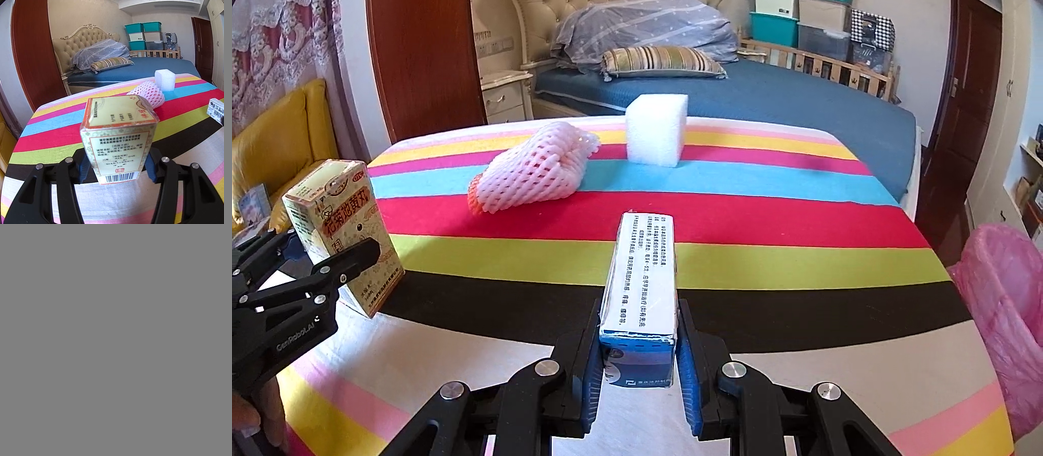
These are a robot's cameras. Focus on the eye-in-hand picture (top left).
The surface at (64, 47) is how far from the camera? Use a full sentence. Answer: The distance between the lens and the surface at (64, 47) is 1517 millimetres.
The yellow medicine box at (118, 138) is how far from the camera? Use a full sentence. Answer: The distance between the lens and the yellow medicine box at (118, 138) is 67 millimetres.
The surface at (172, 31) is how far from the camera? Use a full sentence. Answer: The distance between the lens and the surface at (172, 31) is 2519 millimetres.
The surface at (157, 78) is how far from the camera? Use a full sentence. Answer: The distance between the lens and the surface at (157, 78) is 317 millimetres.
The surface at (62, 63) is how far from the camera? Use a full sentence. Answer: The distance between the lens and the surface at (62, 63) is 1618 millimetres.
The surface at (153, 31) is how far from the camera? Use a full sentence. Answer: The distance between the lens and the surface at (153, 31) is 2360 millimetres.
